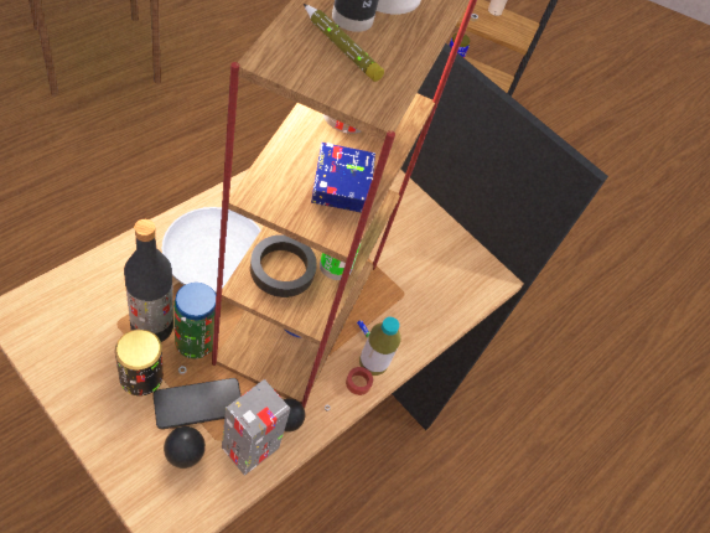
The can near (139, 362) sits 1.16 metres from the camera.
Relative to the camera, the ball near (184, 446) sits at a depth of 1.15 metres.
Along the camera's viewing axis, the surface at (191, 386) is 1.26 metres out.
The camera sees the phone near (195, 403) at a depth of 1.25 metres.
The surface at (212, 335) is at a depth of 1.26 metres.
The distance from the camera to the surface at (217, 403) is 1.26 metres.
The z-distance from the camera to the surface at (185, 268) is 1.40 metres.
From the look of it, the surface at (258, 220) is 0.94 metres from the camera.
